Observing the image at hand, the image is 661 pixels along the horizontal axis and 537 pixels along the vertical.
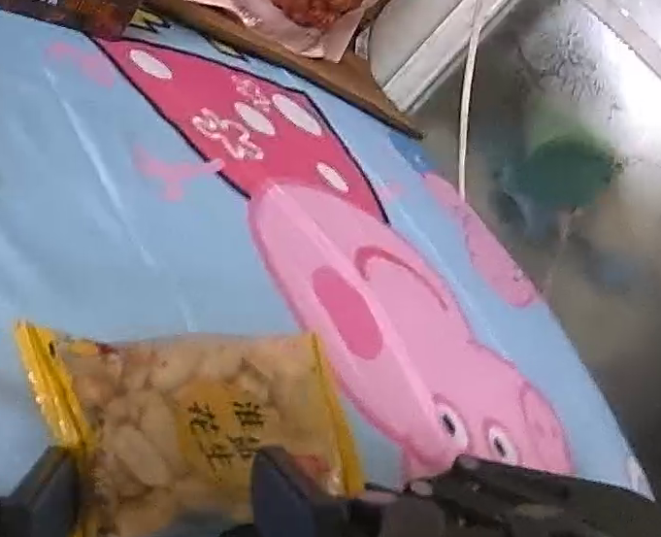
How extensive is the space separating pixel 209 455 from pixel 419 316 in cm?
22.5

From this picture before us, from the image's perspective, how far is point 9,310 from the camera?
0.571ft

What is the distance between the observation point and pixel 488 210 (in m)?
0.774

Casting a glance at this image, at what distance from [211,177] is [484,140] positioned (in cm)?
52.8

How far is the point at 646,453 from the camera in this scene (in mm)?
661

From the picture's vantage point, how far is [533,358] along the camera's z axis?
0.466 m

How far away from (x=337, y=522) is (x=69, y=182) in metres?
0.169

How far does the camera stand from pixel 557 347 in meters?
0.536

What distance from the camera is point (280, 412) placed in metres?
0.176

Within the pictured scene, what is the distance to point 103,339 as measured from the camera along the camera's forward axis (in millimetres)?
193

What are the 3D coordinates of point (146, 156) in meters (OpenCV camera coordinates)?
(-0.073, -0.045, 0.283)

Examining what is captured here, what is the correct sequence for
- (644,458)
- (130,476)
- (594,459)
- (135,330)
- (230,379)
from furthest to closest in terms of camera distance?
(644,458) > (594,459) > (135,330) > (230,379) > (130,476)

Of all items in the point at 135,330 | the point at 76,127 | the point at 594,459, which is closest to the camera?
the point at 135,330

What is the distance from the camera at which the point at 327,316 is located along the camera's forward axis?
0.969 feet

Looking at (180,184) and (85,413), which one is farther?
(180,184)

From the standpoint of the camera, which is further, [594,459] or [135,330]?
[594,459]

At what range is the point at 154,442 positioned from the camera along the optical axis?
15.0 cm

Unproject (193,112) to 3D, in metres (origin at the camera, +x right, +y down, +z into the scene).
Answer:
(-0.066, -0.078, 0.350)

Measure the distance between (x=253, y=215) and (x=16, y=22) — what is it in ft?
0.456

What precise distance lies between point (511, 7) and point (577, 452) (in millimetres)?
520

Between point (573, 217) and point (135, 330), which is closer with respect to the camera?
point (135, 330)

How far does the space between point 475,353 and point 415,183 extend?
189mm

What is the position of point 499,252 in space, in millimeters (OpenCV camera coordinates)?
(140, -13, 585)
